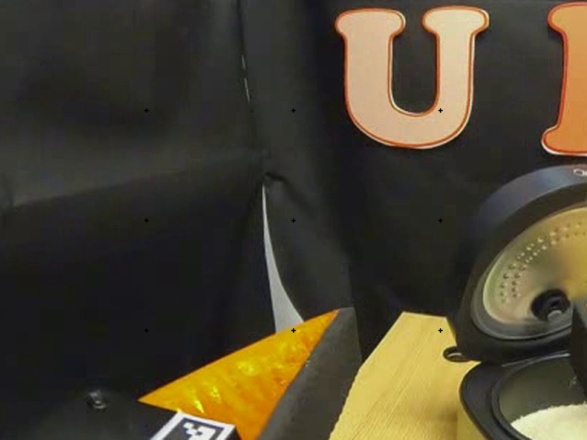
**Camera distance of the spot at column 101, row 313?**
About 722 mm.

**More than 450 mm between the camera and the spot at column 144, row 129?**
Yes.

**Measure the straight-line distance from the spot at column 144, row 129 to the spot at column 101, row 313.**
Roughly 361 mm in a straight line.

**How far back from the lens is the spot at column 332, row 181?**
The spot at column 332, row 181 sits about 1036 mm away.

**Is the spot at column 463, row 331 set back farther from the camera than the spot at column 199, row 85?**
No.

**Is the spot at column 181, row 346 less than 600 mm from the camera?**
No.

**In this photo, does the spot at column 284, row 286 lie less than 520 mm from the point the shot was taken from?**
No.

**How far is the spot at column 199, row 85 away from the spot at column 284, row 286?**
Around 562 mm.

